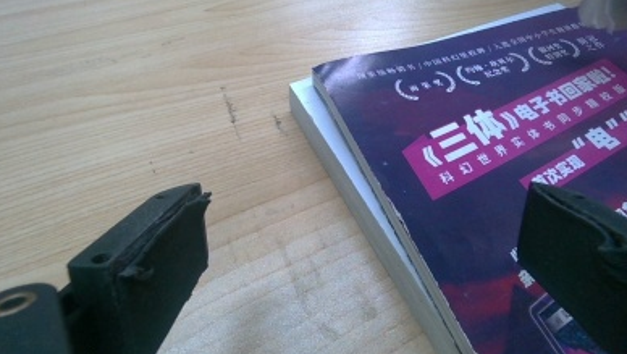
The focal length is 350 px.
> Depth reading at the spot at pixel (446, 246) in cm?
11.4 cm
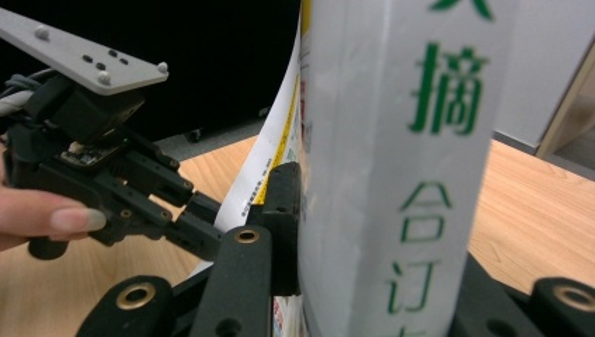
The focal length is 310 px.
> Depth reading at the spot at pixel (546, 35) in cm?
111.3 cm
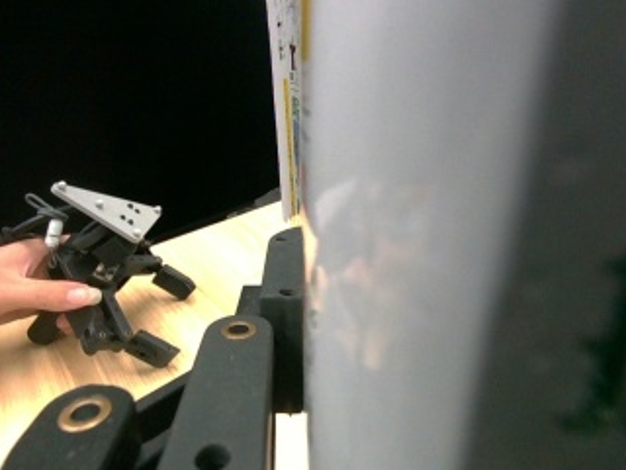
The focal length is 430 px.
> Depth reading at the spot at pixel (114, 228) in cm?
32.0 cm
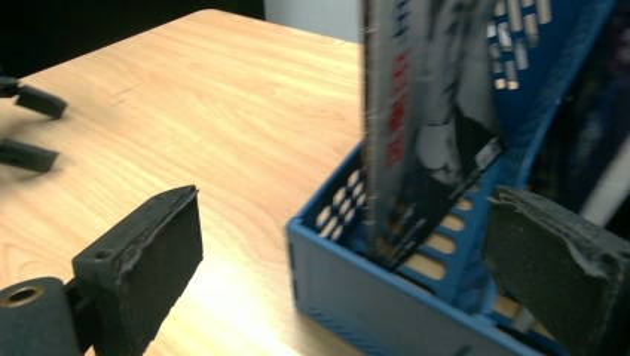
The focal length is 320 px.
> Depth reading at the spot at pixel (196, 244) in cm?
8.9 cm
